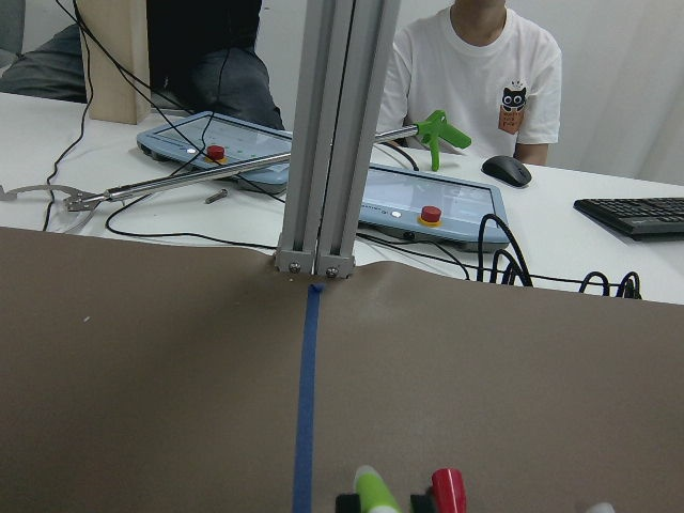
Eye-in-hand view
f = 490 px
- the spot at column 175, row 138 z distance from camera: 0.885 m
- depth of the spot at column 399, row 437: 0.308 m
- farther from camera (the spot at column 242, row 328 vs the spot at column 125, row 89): The spot at column 125, row 89
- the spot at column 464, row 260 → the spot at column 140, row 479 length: 0.554 m
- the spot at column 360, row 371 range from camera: 0.351 m
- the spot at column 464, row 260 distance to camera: 0.722 m
